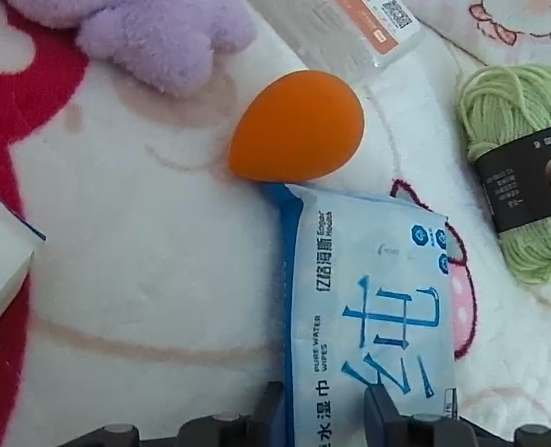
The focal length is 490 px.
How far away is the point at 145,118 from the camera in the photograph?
14.7 centimetres

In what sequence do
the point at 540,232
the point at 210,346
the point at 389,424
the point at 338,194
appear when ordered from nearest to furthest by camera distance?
the point at 389,424 → the point at 210,346 → the point at 338,194 → the point at 540,232

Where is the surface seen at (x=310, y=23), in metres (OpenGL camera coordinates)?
(0.012, 0.078, -0.181)

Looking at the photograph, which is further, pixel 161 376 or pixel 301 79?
pixel 301 79

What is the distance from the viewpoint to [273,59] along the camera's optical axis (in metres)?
0.184

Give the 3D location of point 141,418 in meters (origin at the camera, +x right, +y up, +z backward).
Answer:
(-0.035, -0.048, -0.115)

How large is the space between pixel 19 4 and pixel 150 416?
12.4cm

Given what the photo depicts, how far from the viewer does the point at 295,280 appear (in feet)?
0.479

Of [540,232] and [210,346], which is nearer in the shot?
[210,346]

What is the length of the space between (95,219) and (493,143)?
0.175 meters

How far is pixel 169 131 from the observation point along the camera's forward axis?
0.151 meters

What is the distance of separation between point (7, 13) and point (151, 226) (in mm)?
85

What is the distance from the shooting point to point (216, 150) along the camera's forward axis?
15.8 centimetres

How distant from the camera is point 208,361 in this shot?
0.131m

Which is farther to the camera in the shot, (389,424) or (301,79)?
(301,79)

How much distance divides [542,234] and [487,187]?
1.43 inches

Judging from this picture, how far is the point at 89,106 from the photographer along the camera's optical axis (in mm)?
138

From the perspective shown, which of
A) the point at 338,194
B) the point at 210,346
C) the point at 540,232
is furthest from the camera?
the point at 540,232

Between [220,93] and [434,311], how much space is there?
10.2 centimetres

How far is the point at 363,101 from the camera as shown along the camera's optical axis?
0.205 metres

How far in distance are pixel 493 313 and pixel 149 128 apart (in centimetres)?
16.1

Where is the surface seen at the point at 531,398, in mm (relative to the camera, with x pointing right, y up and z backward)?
(118, -79, -198)

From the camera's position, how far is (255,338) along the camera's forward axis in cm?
14.0
